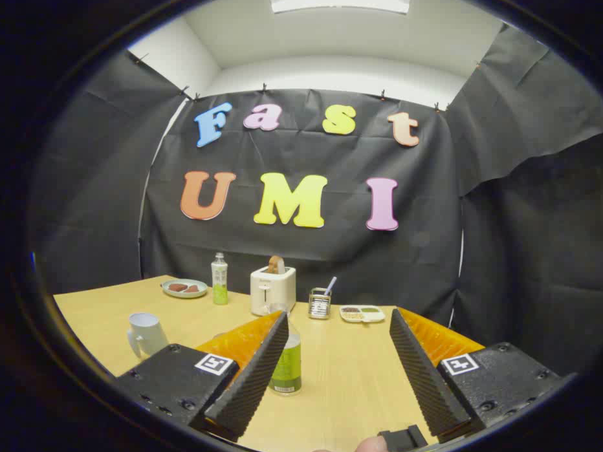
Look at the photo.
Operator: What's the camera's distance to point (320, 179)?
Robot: ~97.7 centimetres.
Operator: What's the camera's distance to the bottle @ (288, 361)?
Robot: ~23.5 centimetres.
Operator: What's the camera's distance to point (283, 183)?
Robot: ~99.5 centimetres.
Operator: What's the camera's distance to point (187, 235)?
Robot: ~99.8 centimetres.
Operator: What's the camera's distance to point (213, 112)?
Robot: ~109.6 centimetres.
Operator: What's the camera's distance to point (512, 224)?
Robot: ~45.6 centimetres.
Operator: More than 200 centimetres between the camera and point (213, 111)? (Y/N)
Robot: N.
